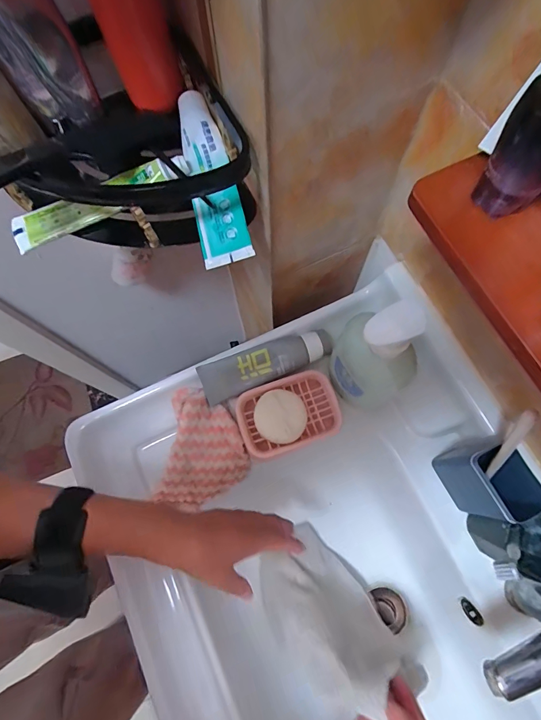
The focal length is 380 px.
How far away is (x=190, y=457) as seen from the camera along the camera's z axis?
46.9 cm

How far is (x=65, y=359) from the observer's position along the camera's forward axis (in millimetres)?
775

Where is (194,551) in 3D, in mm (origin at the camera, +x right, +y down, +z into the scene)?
(-71, 177, 351)

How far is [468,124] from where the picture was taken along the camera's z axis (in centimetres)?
29.8

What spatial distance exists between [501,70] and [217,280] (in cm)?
65.4

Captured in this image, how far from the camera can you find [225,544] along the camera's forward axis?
367mm

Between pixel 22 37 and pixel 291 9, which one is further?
pixel 22 37

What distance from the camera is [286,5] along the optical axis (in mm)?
209

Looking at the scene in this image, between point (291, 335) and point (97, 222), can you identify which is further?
point (291, 335)

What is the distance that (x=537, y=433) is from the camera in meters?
0.387

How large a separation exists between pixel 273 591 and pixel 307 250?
436 mm

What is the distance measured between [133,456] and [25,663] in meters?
0.385

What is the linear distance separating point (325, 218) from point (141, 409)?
0.319 metres

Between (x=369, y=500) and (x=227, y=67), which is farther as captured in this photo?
(x=369, y=500)

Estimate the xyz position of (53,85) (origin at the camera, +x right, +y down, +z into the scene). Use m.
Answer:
(-0.191, -0.242, 0.329)

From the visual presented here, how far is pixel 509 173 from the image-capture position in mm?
215

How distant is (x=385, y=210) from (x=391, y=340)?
0.219 meters

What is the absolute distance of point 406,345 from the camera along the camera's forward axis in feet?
1.104

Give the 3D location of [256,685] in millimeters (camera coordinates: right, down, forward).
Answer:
(-18, 420, 491)

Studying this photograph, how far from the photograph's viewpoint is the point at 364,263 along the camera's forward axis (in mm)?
545

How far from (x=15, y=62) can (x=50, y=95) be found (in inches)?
1.22

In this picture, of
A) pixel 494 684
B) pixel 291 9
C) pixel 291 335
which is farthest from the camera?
pixel 291 335

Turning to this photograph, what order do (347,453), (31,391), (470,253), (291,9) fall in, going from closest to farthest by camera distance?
(291,9) < (470,253) < (347,453) < (31,391)
